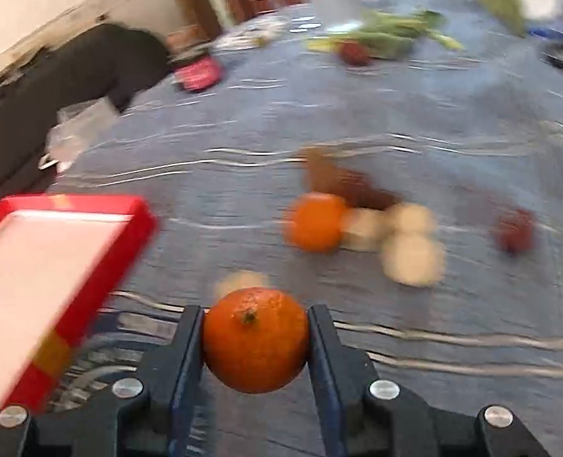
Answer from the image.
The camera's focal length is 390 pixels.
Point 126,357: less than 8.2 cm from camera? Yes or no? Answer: No.
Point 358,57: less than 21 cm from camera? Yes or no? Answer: No.
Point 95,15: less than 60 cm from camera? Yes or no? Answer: No.
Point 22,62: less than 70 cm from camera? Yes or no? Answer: No.
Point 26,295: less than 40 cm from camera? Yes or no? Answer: Yes.
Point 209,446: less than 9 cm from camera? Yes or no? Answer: No.
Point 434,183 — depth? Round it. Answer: 23 cm.
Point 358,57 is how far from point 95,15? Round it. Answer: 138 cm.
